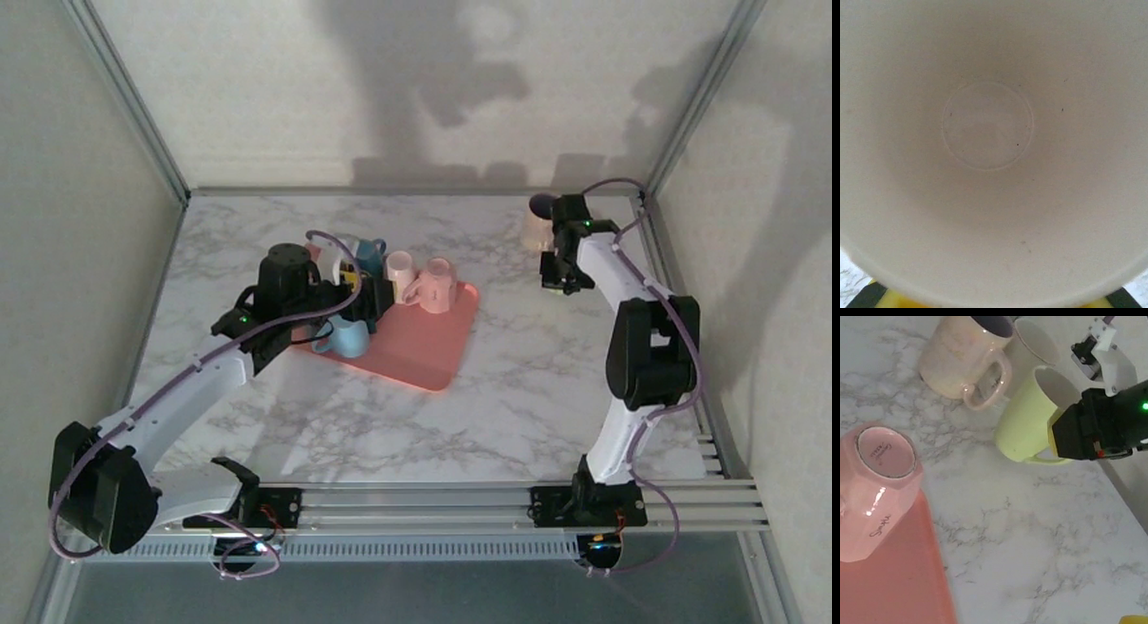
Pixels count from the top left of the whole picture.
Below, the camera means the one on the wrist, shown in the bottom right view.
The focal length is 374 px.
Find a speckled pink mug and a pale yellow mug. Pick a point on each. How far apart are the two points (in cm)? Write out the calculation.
Speckled pink mug: pixel (960, 342), depth ≈ 45.1 cm
Pale yellow mug: pixel (1026, 419), depth ≈ 43.7 cm
Gap in the image plane ≈ 12.4 cm
Depth gap = 45.1 − 43.7 = 1.4 cm
Distance = √(gap in the image plane² + depth gap²) = √(12.4² + 1.4²) = 12.5 cm
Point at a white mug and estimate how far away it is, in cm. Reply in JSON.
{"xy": [1038, 342], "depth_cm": 52.5}
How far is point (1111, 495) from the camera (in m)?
0.645
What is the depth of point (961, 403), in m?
0.539
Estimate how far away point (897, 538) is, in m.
0.374
